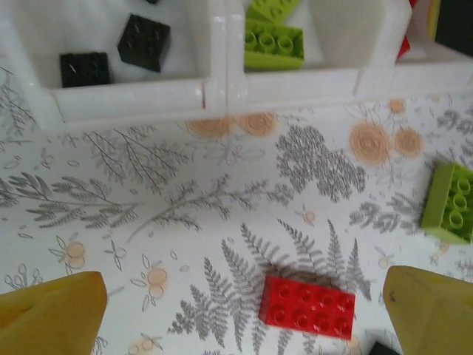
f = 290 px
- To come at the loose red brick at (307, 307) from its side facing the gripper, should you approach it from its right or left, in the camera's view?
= left
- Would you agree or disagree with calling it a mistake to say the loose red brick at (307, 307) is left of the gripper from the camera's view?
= agree
